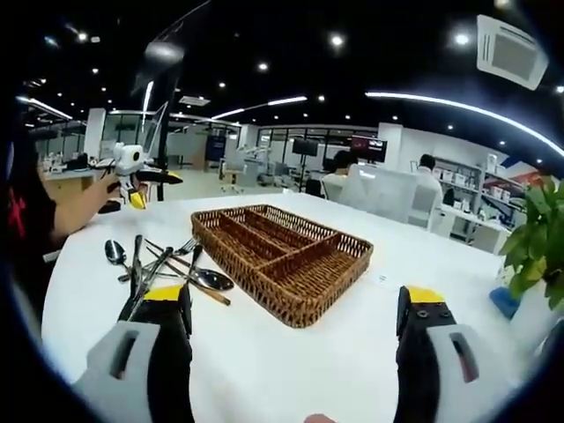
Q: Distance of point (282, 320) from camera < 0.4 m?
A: yes
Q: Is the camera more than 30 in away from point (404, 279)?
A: no
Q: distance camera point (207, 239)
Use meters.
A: 0.330 m
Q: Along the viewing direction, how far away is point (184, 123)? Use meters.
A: 4.586 m
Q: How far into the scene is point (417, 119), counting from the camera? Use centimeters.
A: 367.9 cm
